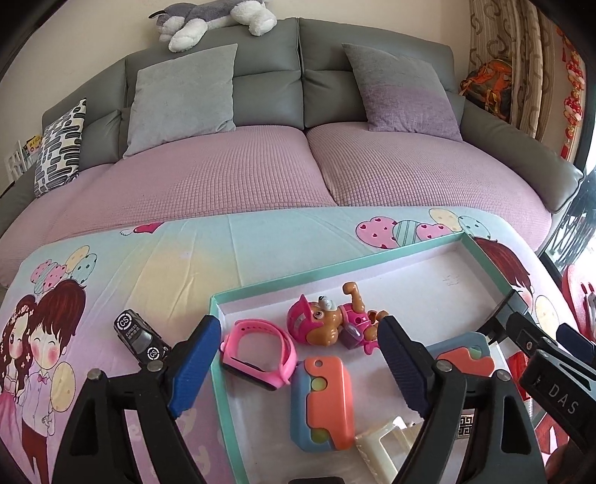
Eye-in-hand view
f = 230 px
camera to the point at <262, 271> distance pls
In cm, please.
The point at <262, 271> sits about 23.3cm away.
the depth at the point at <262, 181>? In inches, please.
I'd estimate 16.0in.
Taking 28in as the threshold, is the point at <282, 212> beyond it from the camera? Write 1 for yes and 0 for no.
0
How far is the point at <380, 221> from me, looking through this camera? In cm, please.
I'd estimate 29.0cm.
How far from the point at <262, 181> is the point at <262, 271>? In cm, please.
22.3cm
